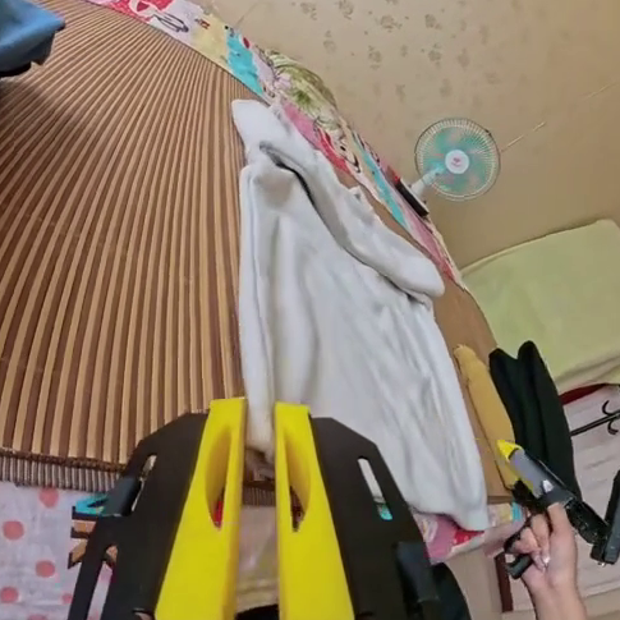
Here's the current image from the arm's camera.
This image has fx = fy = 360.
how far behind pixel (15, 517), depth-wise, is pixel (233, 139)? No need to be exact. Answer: About 420 mm
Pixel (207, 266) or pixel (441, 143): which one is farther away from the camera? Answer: Pixel (441, 143)
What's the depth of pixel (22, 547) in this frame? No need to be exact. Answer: About 98 mm
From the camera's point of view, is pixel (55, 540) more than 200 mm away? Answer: Nope
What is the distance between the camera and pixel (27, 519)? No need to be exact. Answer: About 104 mm
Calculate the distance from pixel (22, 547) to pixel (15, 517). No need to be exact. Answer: About 15 mm
